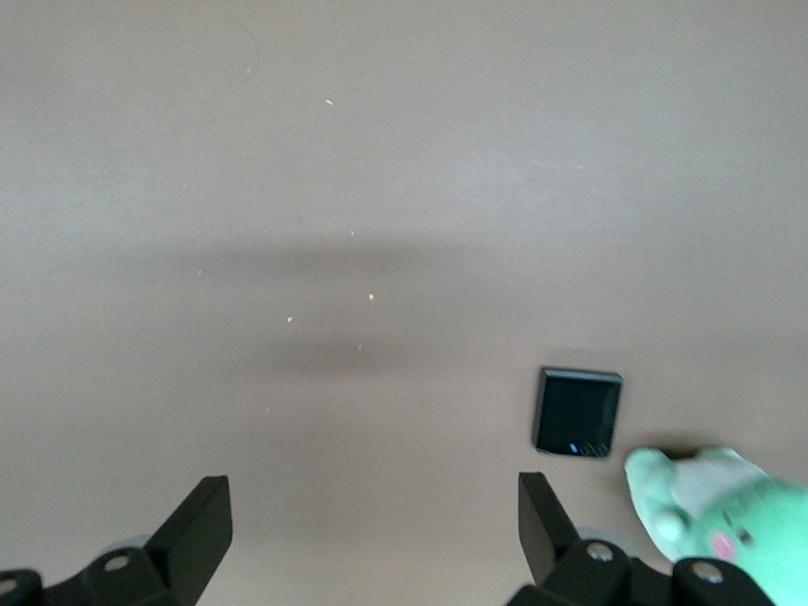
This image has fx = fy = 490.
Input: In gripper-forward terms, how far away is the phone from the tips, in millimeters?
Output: About 281 millimetres.
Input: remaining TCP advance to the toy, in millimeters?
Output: About 152 millimetres.
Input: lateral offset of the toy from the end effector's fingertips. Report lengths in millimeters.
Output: 233 millimetres to the right.
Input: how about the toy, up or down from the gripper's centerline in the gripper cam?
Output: Down.
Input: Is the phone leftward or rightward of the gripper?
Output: Right.
